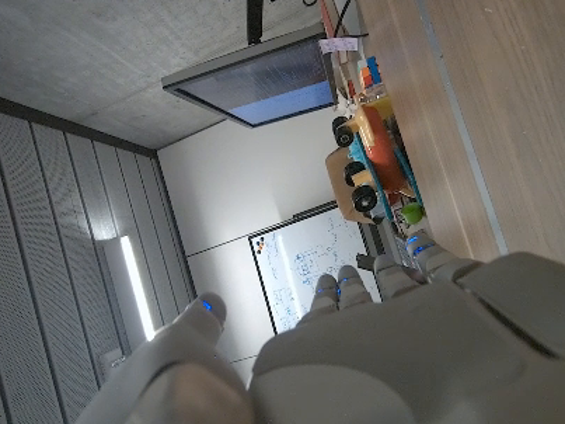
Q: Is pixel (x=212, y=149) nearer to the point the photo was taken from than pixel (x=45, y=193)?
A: no
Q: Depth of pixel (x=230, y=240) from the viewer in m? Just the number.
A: 2.43
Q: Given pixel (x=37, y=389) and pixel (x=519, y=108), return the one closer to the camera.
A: pixel (x=519, y=108)
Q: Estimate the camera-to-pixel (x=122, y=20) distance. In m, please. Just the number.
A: 1.36
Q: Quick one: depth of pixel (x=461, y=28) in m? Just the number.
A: 0.26
